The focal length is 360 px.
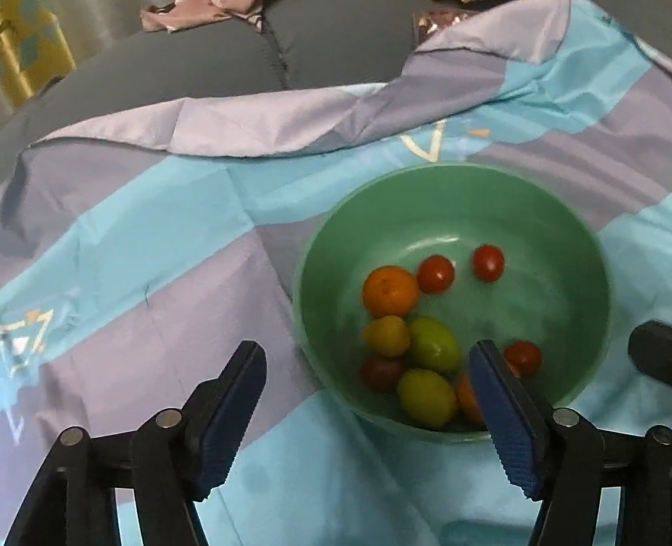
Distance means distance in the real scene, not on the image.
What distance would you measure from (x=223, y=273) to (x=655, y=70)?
66.1 centimetres

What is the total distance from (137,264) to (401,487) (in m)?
0.354

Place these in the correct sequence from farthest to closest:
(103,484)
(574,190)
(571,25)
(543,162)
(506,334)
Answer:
(571,25) > (543,162) > (574,190) > (506,334) > (103,484)

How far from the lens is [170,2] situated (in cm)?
64.8

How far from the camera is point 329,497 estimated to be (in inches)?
7.83

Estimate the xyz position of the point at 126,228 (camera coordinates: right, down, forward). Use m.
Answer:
(-0.276, -0.053, 0.419)

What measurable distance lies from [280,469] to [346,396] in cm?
9.4

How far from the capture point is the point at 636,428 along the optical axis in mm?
170

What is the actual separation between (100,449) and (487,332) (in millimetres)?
254

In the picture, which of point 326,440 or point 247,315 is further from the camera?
point 247,315

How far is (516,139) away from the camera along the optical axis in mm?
388

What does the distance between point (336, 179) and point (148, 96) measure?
0.301m

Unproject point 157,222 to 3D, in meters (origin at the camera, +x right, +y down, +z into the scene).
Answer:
(-0.224, -0.060, 0.412)

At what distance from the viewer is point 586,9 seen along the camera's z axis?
37.1 centimetres

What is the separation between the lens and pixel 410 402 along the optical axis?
0.707 ft

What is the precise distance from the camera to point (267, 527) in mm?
204

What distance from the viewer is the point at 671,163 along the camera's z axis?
1.048 feet

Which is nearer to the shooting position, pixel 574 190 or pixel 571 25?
pixel 574 190

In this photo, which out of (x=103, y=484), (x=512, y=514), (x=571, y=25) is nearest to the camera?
(x=103, y=484)

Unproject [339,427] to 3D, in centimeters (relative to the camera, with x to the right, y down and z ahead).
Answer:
(0.0, 9.7, 21.5)

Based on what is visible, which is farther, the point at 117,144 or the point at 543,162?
the point at 117,144

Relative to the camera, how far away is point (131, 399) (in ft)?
0.918

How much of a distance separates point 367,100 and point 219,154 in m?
0.198
